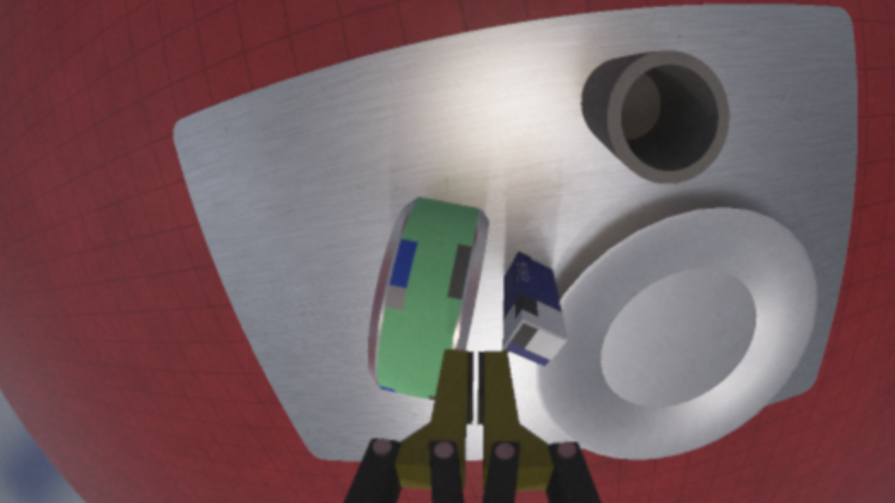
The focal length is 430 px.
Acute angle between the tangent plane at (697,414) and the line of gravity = 68°
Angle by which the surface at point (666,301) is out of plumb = 90°
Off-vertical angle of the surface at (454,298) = 56°
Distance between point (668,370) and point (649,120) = 152 millimetres
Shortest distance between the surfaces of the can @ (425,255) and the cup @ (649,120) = 55 millimetres
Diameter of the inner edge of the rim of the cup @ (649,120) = 37 millimetres
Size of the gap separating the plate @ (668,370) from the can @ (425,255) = 40 millimetres
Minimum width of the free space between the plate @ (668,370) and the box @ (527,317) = 7 millimetres
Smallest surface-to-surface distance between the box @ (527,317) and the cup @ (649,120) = 67 millimetres
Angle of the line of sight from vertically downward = 25°
